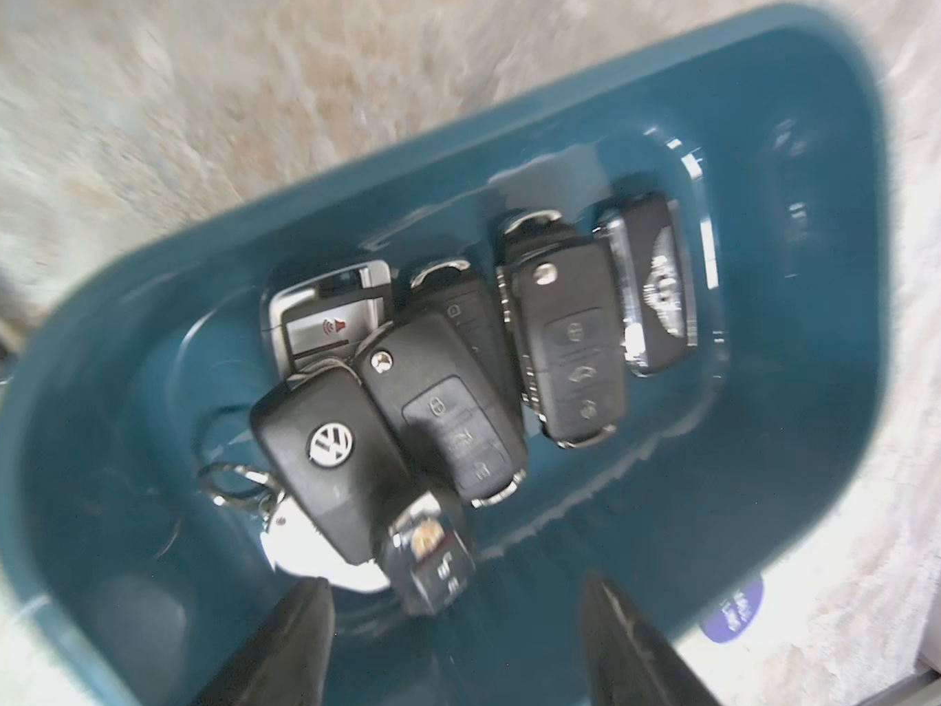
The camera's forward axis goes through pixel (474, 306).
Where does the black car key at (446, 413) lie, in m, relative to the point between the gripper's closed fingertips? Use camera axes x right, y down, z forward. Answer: (-0.004, -0.028, 0.038)
